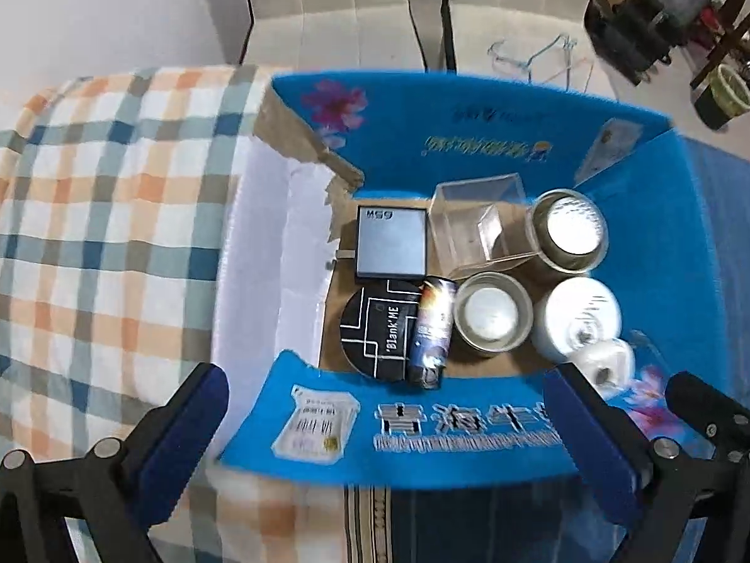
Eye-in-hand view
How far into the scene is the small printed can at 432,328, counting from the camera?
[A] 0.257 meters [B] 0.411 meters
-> A
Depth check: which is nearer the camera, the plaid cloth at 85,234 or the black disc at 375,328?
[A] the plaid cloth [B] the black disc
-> B
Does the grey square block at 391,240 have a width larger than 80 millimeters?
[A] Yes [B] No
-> B
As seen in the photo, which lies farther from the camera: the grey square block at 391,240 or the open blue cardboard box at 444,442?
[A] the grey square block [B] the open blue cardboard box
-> A
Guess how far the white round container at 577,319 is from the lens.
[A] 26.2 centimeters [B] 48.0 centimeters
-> A
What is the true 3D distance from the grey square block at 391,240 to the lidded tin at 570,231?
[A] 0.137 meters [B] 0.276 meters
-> A
